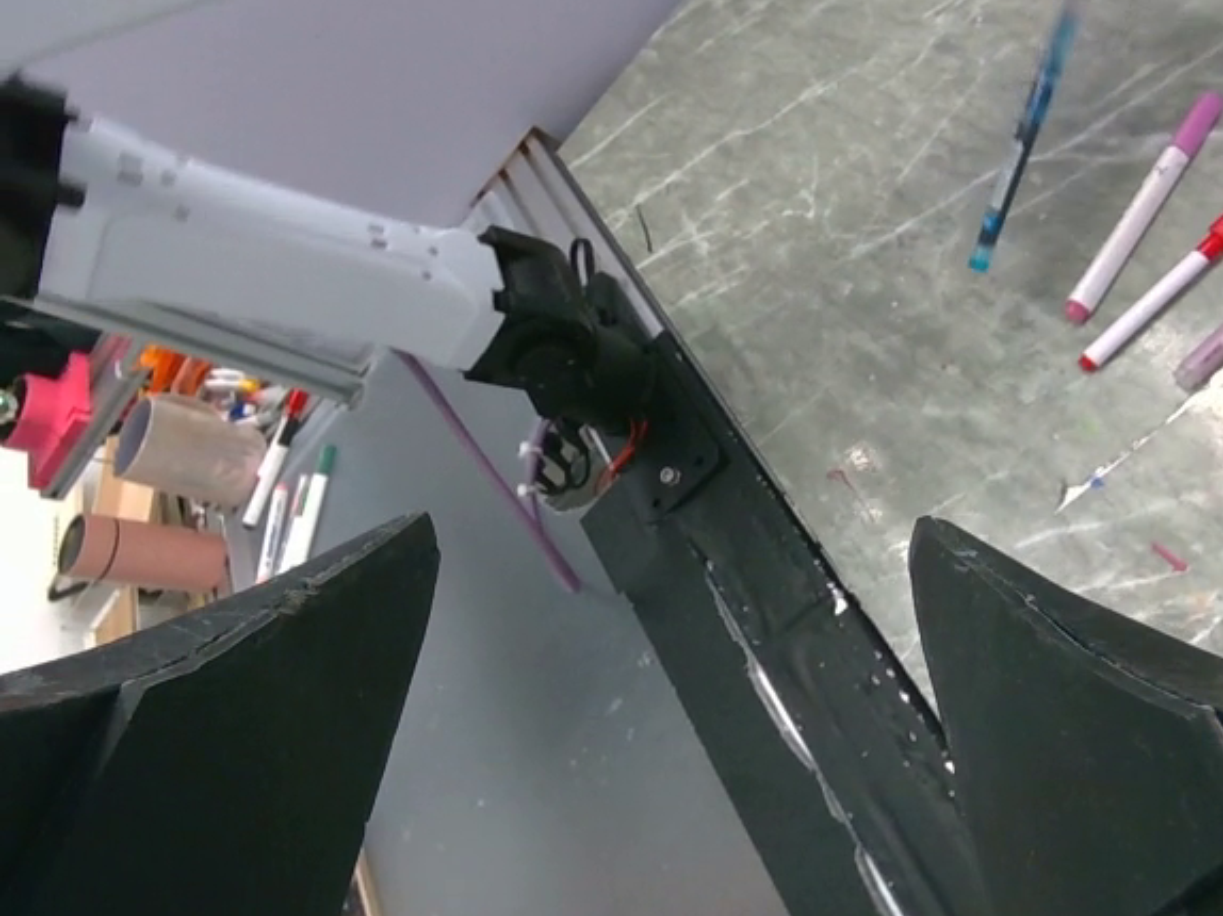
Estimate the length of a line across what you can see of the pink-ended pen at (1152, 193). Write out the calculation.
True size ≈ 12.6 cm
Opposite edges: (1071, 320), (1216, 95)
Apparent size = √((1216 - 1071)² + (320 - 95)²) = 268 px
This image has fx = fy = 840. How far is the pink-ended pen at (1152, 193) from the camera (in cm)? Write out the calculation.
Depth = focal length × true size / apparent size = 840 × 12.6 / 268 = 39.5 cm
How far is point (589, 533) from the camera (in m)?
0.569
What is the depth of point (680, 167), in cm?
61.8
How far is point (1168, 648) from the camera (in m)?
0.086
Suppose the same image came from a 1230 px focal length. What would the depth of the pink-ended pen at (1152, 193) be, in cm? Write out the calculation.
Depth = focal length × true size / apparent size = 1230 × 12.6 / 268 = 57.8 cm
